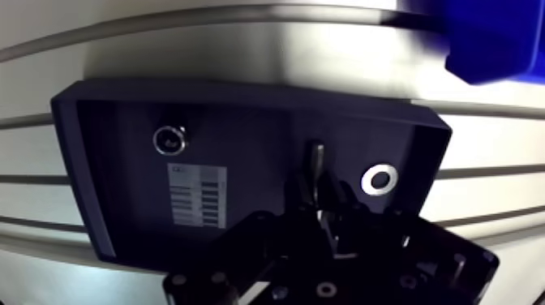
estimated 3D distance, point (107, 29) to point (504, 75):
19.5 cm
point (354, 47) ↔ point (449, 19) distance:
5.6 cm
point (77, 170) distance to camera:
15.7 cm
point (449, 19) depth value:
12.9 cm
depth to point (354, 47):
15.1 cm
range point (77, 170) to point (157, 125):
5.5 cm
point (107, 29) to point (504, 75) depth separation:
5.8 cm
point (160, 62) depth estimate:
15.6 cm
